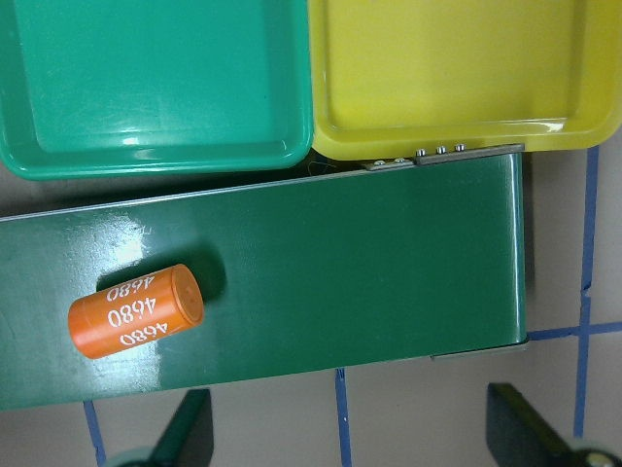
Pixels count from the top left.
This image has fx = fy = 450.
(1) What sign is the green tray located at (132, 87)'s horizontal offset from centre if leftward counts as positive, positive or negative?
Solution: Positive
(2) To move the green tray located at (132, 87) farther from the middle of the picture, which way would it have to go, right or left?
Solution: Left
